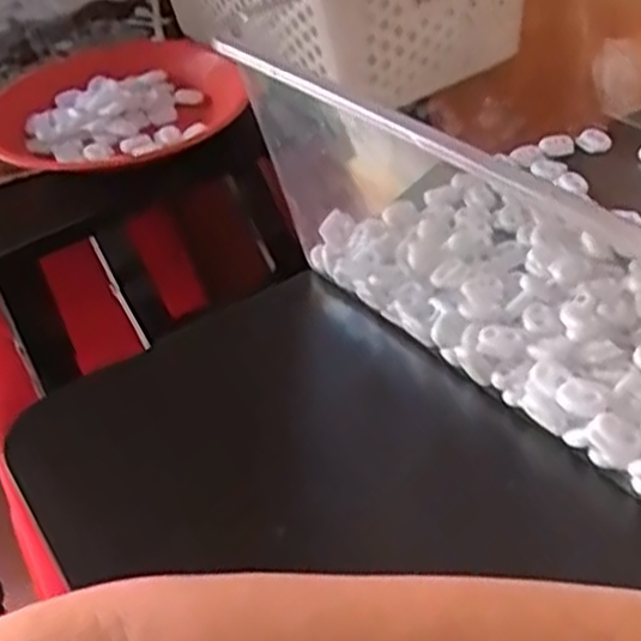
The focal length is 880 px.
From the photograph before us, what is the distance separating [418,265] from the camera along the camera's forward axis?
1.571ft

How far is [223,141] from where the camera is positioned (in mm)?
631

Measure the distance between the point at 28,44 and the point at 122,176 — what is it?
1.122ft

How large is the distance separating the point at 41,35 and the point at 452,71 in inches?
18.51

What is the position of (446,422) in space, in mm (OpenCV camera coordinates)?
(61, 49, 423)

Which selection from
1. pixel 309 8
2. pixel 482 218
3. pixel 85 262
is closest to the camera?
pixel 482 218

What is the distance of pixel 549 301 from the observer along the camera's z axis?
0.44 m

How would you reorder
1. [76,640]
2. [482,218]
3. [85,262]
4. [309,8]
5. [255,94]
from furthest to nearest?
[85,262]
[309,8]
[482,218]
[255,94]
[76,640]

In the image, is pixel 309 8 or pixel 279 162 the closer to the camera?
pixel 279 162

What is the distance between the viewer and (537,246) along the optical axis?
1.557ft

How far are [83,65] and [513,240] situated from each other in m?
0.43

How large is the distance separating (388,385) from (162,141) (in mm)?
297

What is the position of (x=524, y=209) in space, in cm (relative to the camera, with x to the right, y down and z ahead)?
(12.3, -6.7, 52.4)

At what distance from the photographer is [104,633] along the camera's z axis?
210 millimetres

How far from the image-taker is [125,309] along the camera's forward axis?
2.616ft

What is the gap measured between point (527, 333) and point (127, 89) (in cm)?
41.7

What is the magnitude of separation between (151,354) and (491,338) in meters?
0.18

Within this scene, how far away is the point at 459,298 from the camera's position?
45.7cm

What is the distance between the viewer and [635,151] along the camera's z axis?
56.3 centimetres

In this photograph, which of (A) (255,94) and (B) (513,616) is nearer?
(B) (513,616)

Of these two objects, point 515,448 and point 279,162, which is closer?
point 515,448

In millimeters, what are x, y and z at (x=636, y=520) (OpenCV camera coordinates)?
(133, 84, 365)

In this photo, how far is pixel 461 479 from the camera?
40.6 centimetres
